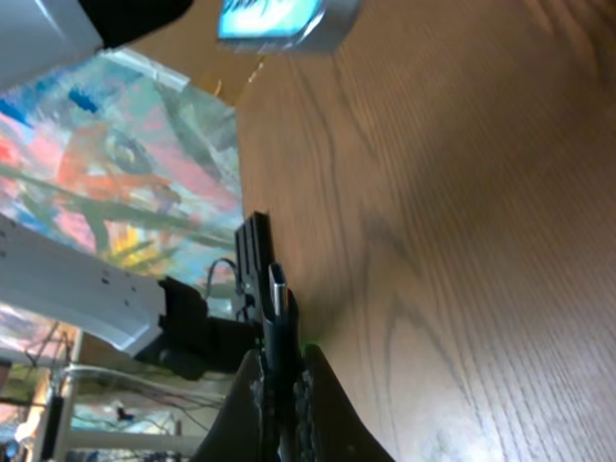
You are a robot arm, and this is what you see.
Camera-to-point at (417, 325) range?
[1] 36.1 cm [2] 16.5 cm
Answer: 1
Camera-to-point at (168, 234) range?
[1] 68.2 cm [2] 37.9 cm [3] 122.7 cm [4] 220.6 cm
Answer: 3
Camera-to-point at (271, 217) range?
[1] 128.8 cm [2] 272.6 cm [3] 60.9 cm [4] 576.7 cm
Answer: 3
